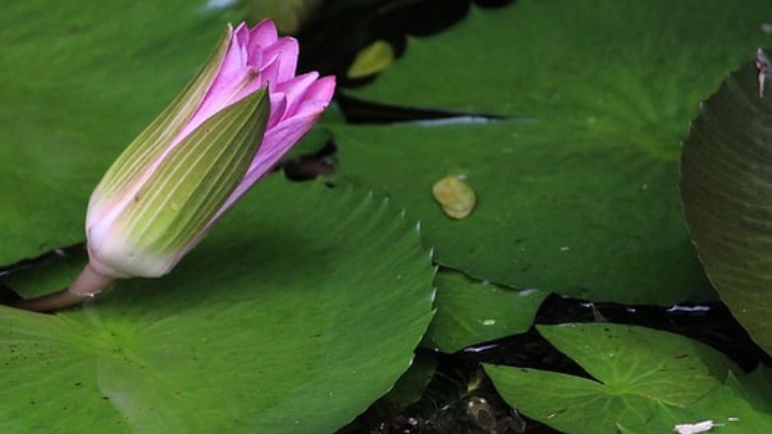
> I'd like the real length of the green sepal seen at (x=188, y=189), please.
About 64 millimetres.
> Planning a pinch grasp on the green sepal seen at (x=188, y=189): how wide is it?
About 21 millimetres.
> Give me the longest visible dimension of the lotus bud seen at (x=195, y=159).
About 99 millimetres.
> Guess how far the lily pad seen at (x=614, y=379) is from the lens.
About 567 millimetres.
